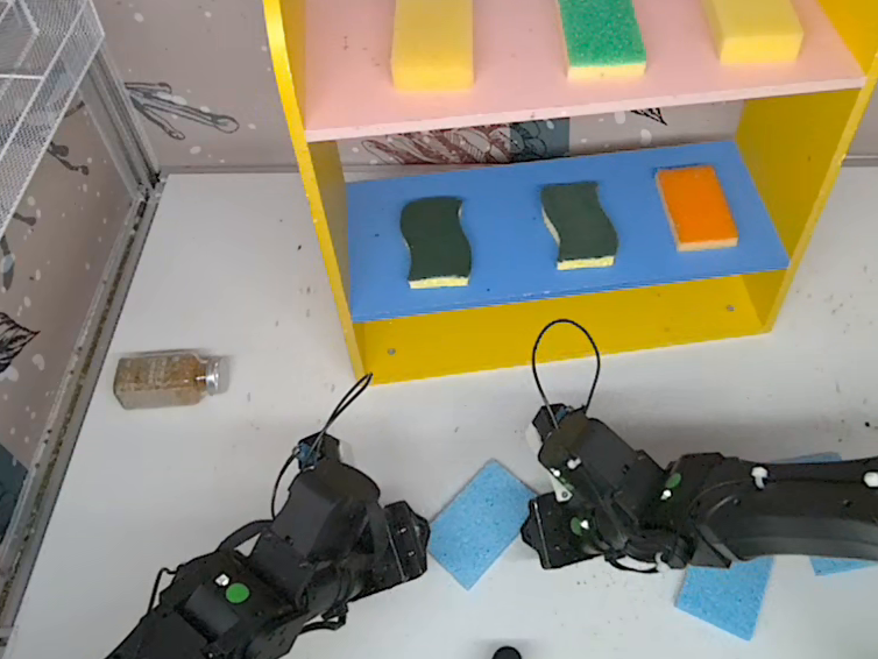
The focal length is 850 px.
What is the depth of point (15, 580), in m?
0.907
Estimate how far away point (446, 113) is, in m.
0.707
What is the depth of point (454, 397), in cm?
99.7
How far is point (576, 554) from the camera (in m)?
0.790
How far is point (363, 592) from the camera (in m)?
0.734
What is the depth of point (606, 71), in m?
0.733
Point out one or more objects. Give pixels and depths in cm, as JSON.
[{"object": "green yellow sponge", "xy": [602, 42], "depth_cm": 73.9}, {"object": "orange sponge", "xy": [700, 217], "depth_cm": 96.7}, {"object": "blue lower shelf board", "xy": [502, 218], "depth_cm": 97.9}, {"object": "pink upper shelf board", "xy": [517, 51], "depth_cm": 75.8}]
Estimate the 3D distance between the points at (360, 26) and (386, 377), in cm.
41.4
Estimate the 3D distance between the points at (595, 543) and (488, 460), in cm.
21.9
